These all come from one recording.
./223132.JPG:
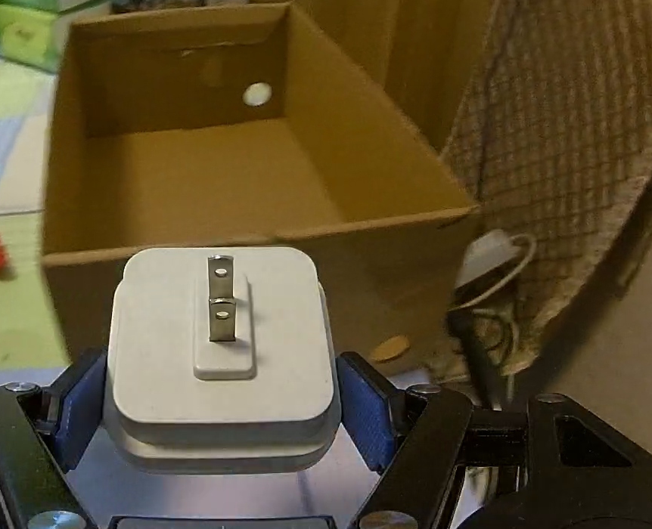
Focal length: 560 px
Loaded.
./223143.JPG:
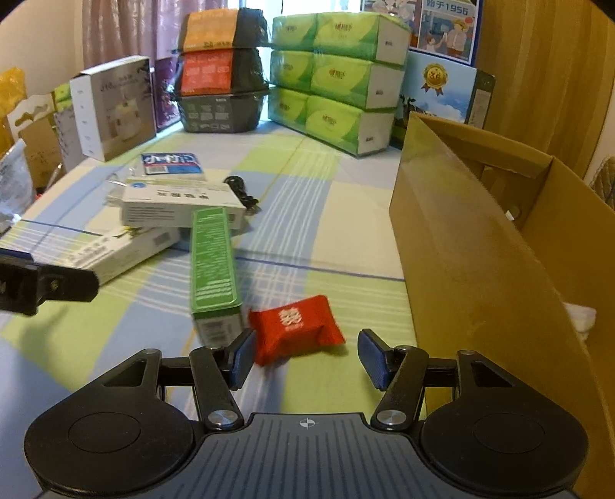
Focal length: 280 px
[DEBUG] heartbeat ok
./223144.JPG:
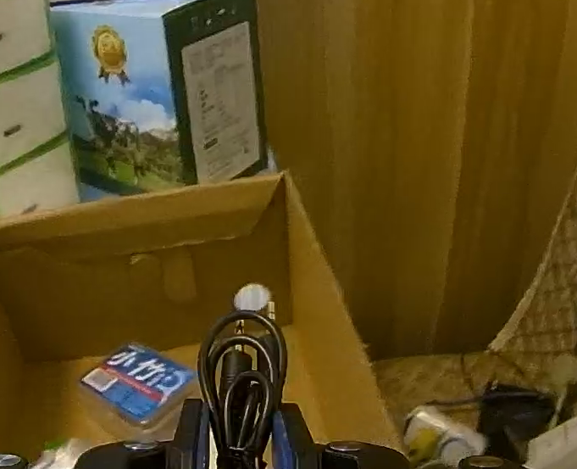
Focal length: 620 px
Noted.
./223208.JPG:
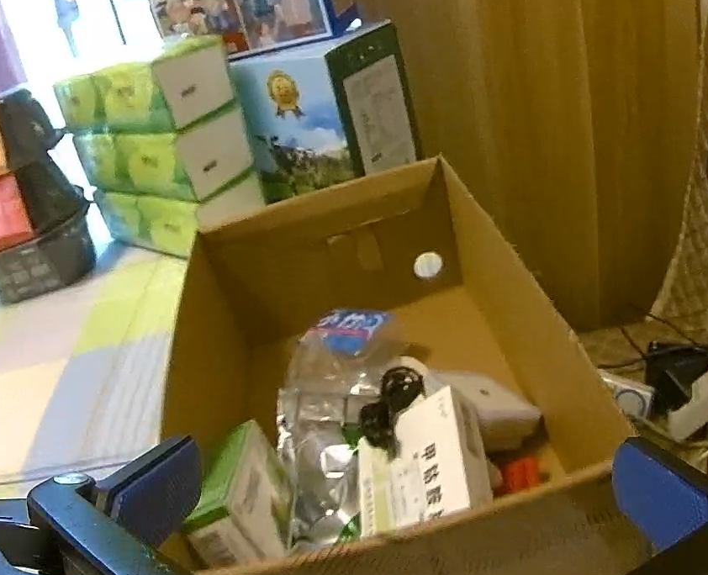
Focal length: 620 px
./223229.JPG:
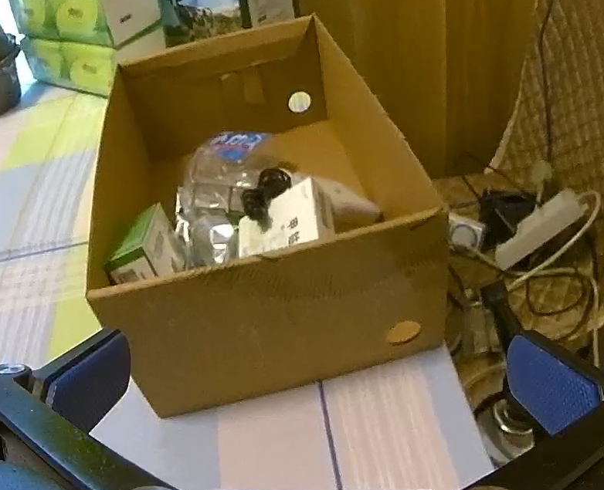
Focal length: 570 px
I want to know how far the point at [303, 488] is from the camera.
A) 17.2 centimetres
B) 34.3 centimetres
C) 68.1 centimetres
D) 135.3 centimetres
B
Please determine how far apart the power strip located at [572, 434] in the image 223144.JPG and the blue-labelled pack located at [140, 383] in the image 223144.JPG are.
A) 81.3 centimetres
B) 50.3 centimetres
B
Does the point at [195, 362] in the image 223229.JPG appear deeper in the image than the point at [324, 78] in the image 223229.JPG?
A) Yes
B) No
B
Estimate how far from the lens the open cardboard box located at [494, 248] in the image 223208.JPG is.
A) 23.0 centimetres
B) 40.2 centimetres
B
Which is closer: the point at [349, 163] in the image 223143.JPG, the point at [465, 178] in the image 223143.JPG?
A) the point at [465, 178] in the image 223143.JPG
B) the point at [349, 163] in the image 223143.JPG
A
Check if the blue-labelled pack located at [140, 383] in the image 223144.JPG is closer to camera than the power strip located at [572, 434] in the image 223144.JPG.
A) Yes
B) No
A
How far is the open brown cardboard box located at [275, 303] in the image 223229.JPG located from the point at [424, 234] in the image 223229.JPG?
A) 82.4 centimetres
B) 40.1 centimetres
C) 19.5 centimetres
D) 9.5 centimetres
D
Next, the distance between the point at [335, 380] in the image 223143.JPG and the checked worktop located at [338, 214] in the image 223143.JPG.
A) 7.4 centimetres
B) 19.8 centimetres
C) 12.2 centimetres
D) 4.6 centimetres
B
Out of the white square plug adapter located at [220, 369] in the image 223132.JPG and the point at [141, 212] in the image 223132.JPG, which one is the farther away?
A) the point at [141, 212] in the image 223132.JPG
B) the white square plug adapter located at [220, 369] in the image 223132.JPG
A
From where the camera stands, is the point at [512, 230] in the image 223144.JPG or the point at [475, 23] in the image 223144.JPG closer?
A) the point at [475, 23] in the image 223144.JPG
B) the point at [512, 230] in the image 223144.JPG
A
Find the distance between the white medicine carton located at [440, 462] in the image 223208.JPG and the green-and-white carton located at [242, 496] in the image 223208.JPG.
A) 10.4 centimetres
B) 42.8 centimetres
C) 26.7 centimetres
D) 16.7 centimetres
A
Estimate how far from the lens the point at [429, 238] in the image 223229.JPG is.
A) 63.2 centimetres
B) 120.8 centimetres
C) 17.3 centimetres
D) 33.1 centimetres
D
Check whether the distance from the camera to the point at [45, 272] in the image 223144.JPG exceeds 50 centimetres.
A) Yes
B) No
B
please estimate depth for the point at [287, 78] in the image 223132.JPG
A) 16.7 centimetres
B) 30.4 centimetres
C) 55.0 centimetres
C
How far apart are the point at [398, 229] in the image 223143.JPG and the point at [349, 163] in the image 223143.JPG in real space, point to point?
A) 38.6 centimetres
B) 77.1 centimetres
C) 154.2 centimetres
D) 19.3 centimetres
D
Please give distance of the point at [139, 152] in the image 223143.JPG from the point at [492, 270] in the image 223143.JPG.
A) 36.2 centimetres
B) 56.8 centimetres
B
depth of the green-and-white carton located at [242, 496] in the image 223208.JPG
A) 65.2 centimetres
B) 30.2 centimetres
B
